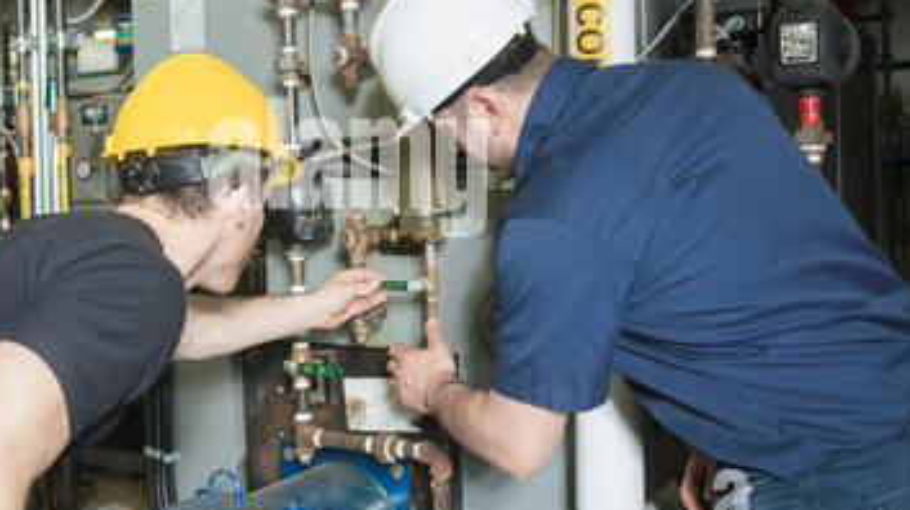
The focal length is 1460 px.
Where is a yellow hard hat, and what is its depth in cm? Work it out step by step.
Location: (197, 114)
Endpoints: (125, 104), (277, 124)
Size in the image = sqrt((277 - 125)**2 + (124 - 104)**2) = 153 px
Real size ~ 24.4 cm
Depth = focal length * real size / size in the image = 1460 * 24.4 / 153 = 232.8 cm
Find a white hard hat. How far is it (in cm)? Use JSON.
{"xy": [442, 37], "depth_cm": 231.7}
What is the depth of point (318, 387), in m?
2.92
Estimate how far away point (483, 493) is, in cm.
274.8
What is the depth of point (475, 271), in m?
2.72
